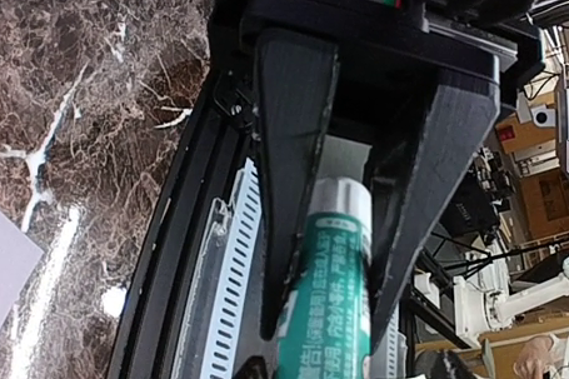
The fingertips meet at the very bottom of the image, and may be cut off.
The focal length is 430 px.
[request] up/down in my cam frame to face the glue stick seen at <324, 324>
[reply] Up.
